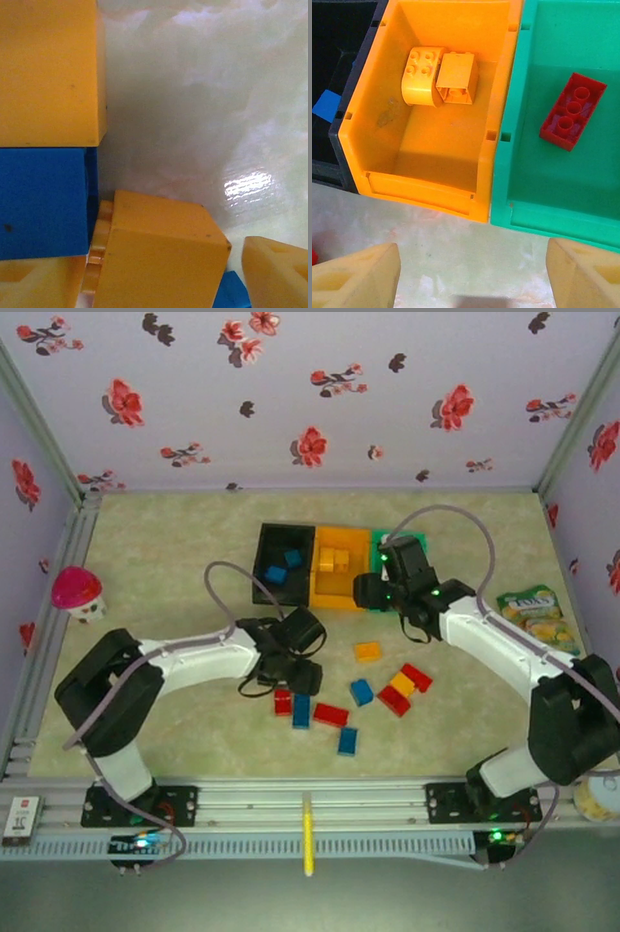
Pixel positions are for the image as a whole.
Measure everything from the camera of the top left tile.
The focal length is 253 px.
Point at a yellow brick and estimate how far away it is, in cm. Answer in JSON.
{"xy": [154, 244], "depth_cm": 7.2}
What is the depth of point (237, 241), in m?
0.12
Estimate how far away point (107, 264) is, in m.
0.07
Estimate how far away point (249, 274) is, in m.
0.08
